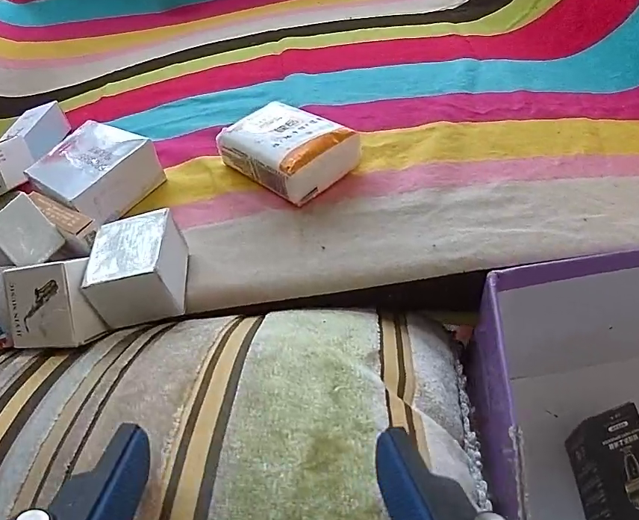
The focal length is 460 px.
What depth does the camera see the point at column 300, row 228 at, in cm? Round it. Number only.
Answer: 24
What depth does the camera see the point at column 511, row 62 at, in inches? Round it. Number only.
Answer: 14
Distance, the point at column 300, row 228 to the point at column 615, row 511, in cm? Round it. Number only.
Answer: 23
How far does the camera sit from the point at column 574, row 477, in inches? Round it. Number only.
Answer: 9
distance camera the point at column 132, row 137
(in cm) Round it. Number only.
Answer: 27
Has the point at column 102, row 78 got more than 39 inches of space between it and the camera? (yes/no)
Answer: No
